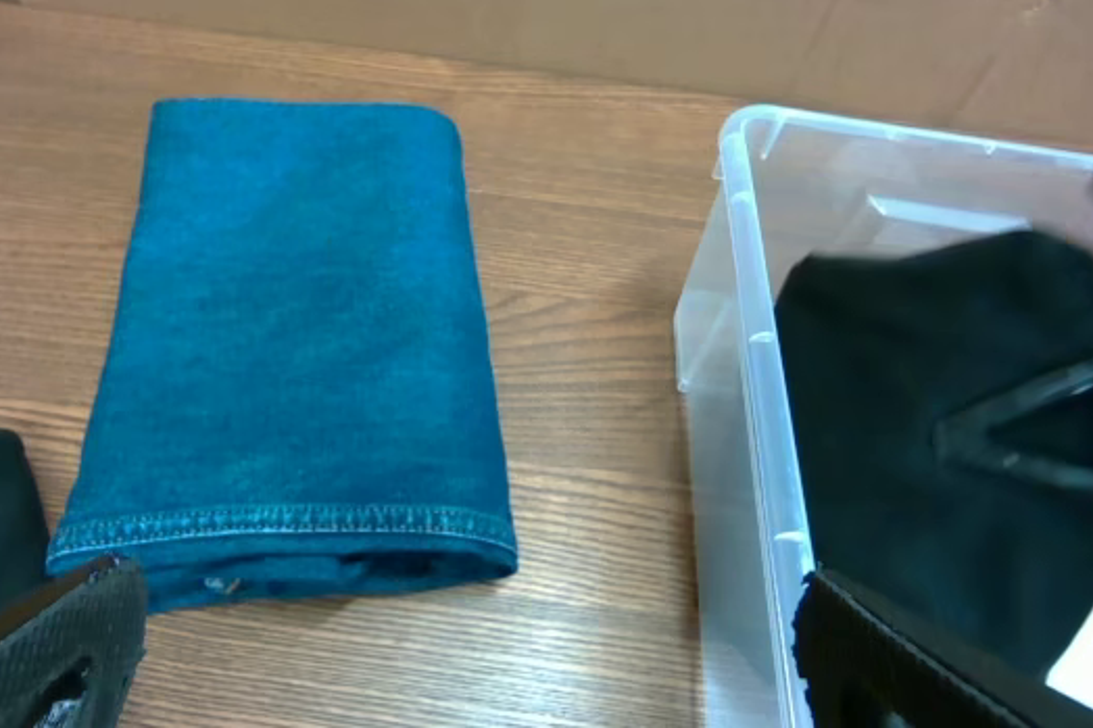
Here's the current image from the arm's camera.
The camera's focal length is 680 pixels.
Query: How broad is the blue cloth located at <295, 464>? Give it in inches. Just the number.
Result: 7.3
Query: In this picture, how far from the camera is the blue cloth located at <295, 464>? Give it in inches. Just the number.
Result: 11.2
